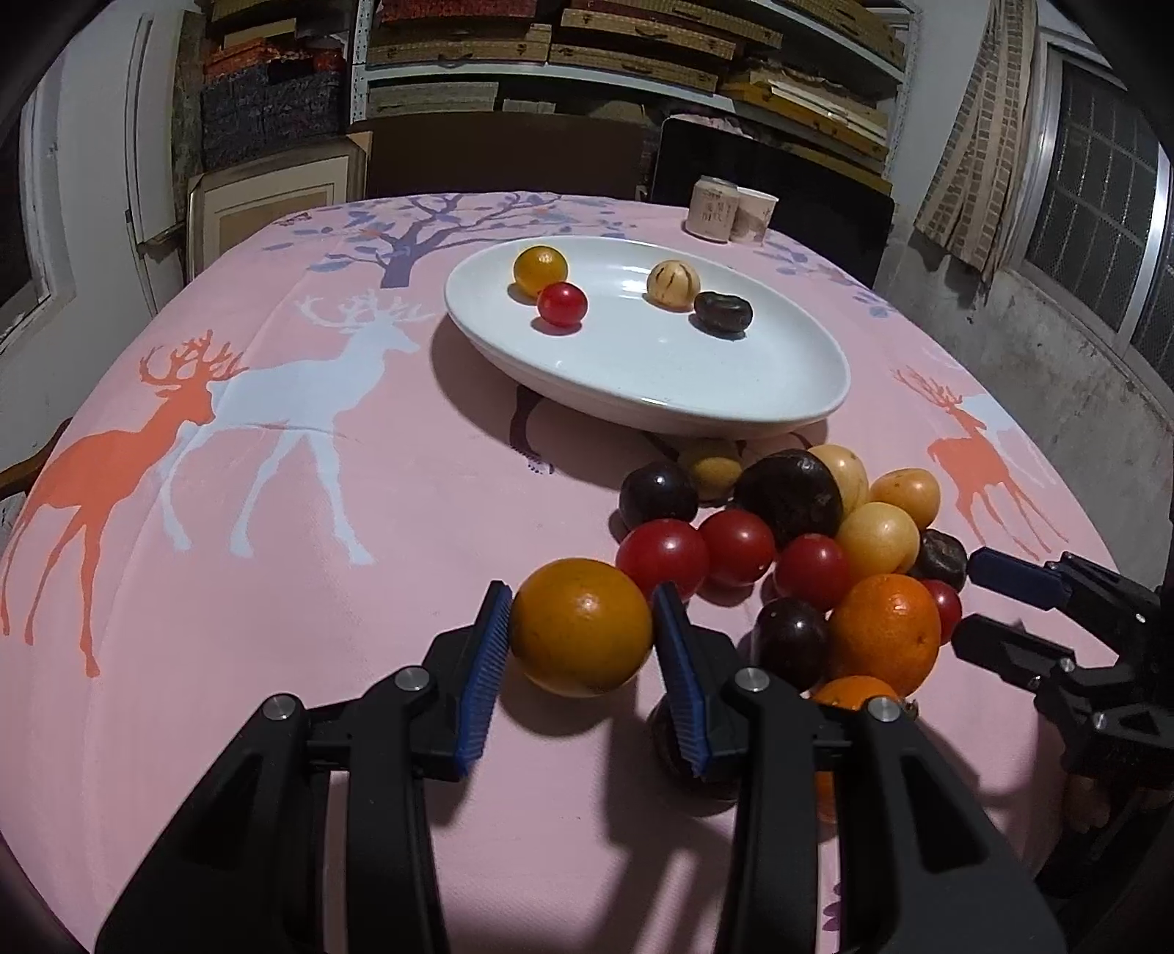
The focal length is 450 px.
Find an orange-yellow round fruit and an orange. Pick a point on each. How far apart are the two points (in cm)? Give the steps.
Orange-yellow round fruit: at (580, 621), depth ≈ 10.2 cm
Orange: at (886, 627), depth ≈ 11.5 cm
Gap in the image plane ≈ 9.9 cm
Depth gap = 11.5 - 10.2 = 1.3 cm
Total distance = √(gap in the image plane² + depth gap²) = √(9.9² + 1.3²) = 10.0 cm
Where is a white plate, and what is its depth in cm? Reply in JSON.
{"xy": [637, 365], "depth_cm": 25.0}
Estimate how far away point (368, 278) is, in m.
0.316
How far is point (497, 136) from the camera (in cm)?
102.1
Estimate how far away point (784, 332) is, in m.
0.300
